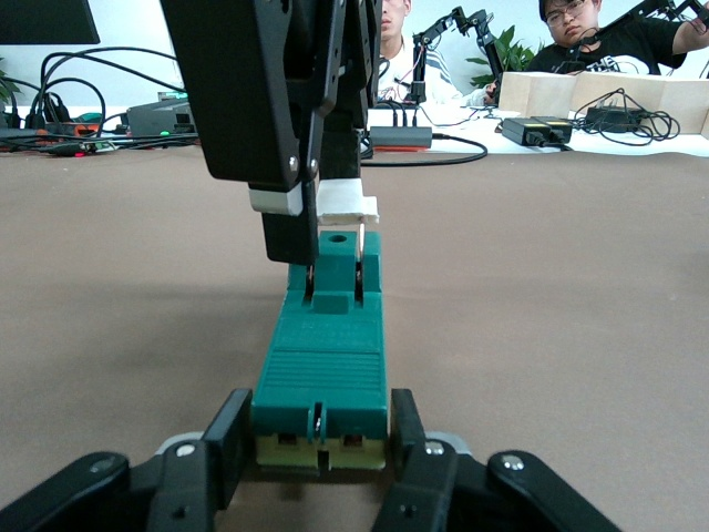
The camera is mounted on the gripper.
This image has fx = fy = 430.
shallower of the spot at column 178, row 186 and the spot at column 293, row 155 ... the spot at column 293, row 155
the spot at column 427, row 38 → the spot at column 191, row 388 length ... 134.6 centimeters
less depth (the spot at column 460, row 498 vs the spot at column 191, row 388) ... the spot at column 460, row 498
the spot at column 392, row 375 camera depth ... 18.8 centimeters
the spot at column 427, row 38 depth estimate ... 127.0 centimeters
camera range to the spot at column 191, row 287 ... 25.9 centimeters
